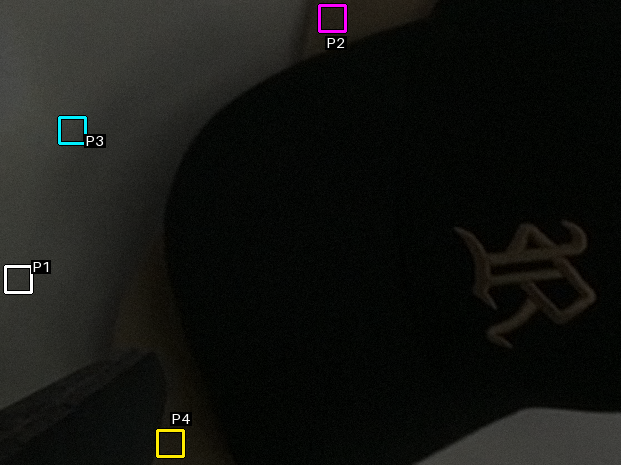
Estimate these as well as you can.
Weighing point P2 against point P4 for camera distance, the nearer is point P4.
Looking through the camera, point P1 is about twenty-nine centimetres away.
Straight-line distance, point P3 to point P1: five centimetres.
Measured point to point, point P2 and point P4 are seventeen centimetres apart.
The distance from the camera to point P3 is thirty centimetres.
